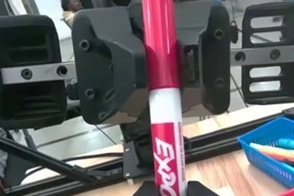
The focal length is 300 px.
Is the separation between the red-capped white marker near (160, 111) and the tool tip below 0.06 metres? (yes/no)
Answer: Yes
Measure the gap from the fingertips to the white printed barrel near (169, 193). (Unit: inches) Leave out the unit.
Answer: 0.3
